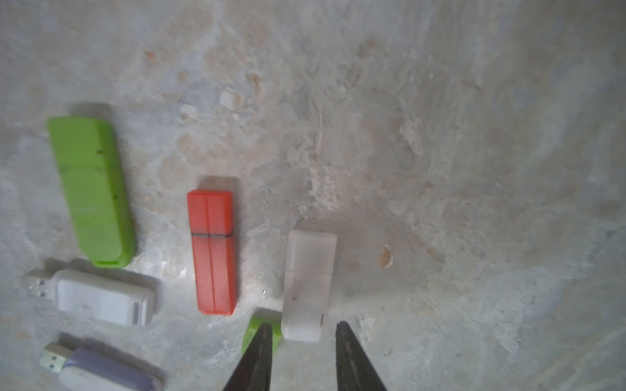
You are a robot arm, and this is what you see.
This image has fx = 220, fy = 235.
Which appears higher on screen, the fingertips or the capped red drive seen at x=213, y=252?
the capped red drive seen at x=213, y=252
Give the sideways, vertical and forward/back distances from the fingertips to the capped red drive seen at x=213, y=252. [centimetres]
4.0 cm to the left; 2.9 cm up; 1.5 cm forward
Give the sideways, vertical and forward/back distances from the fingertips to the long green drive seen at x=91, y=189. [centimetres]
8.7 cm to the left; 5.4 cm up; 1.9 cm forward
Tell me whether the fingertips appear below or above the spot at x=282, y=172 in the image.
below
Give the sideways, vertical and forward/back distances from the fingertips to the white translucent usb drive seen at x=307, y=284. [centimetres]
0.1 cm to the right; 1.2 cm up; 1.4 cm forward
